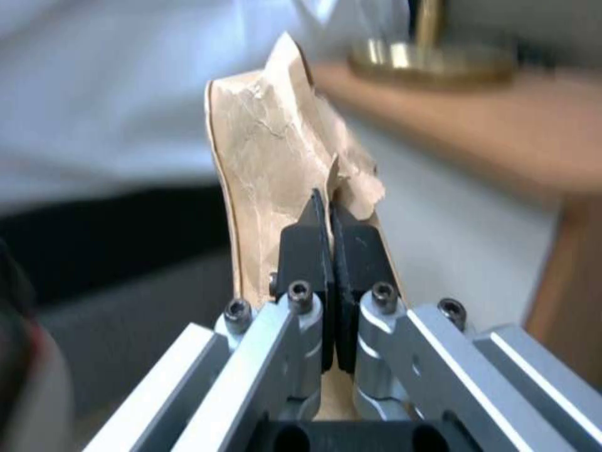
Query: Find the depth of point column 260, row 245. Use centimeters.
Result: The camera is 14.5 centimeters from point column 260, row 245.
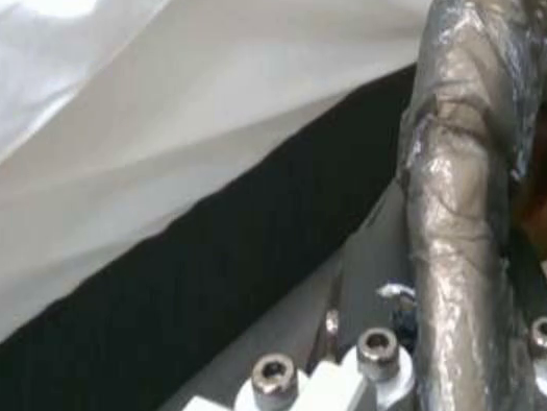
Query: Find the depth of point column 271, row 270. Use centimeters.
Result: The camera is 40.5 centimeters from point column 271, row 270.
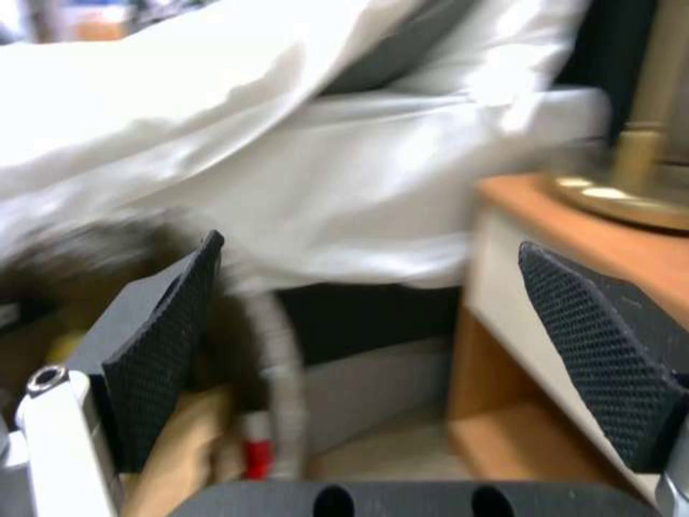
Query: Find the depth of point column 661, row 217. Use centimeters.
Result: The camera is 35.9 centimeters from point column 661, row 217.
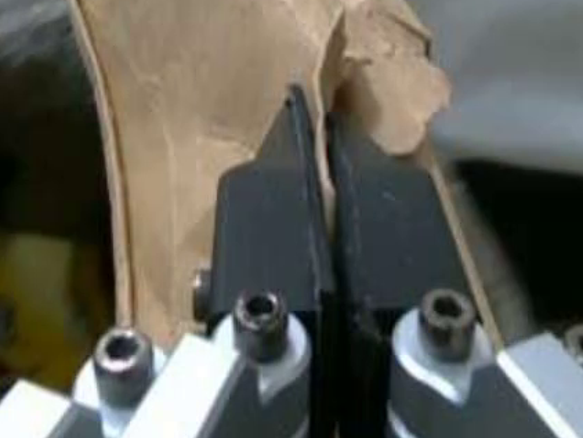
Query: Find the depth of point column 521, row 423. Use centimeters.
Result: The camera is 7.6 centimeters from point column 521, row 423.
